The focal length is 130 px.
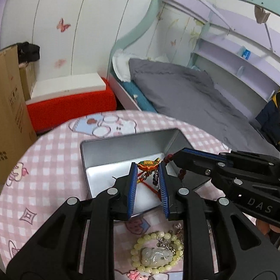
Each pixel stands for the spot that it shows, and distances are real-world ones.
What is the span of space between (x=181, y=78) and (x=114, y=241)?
1291 mm

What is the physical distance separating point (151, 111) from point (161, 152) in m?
0.614

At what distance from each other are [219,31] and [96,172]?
6.423 ft

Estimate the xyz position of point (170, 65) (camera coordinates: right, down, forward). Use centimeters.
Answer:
(29.0, -72.3, 112.8)

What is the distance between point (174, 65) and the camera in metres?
1.155

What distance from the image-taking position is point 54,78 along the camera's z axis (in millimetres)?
942

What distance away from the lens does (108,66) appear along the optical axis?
115.4 cm

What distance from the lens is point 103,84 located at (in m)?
0.980

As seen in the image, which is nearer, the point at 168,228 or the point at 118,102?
the point at 168,228

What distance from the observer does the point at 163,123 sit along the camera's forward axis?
0.305 meters

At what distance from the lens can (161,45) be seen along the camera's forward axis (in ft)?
3.951

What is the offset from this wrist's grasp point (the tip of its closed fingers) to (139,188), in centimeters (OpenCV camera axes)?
(-0.9, 4.3, 5.3)

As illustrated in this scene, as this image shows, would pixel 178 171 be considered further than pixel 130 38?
No

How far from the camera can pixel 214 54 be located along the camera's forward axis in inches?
47.81

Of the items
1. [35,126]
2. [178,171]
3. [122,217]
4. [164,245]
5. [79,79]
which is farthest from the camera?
[79,79]

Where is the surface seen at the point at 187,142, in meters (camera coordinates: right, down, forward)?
(0.068, 0.004, 0.182)

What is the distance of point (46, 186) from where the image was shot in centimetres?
14.9

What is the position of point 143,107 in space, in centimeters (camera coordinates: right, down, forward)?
(2.1, -21.2, 84.9)

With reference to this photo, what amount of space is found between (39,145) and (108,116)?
0.153 m

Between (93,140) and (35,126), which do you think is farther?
(35,126)

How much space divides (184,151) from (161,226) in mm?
113

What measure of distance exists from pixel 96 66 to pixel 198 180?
1.306 metres

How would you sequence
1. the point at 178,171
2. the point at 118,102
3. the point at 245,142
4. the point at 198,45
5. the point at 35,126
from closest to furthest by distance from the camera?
the point at 178,171, the point at 245,142, the point at 35,126, the point at 118,102, the point at 198,45

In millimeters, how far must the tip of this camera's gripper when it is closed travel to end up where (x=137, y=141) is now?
57

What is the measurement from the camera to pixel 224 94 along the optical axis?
132.6 centimetres

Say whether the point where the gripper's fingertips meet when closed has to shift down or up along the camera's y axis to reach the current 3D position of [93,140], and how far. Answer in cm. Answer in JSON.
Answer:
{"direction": "up", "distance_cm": 2.6}

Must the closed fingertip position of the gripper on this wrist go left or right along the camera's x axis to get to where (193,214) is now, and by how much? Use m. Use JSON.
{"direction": "right", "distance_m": 0.019}
